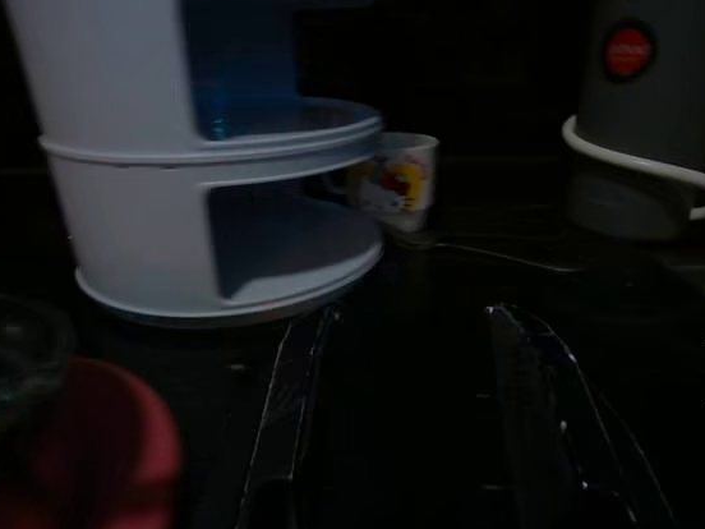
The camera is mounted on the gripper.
1. What is the distance between the camera and point 635,104?
Around 16.7 inches.
2. So how far away from us is point 162,101 in this picture?
I'd estimate 11.5 inches.
3. Checking: how far is point 365,237 from my camera right now?
Roughly 17.3 inches from the viewpoint.
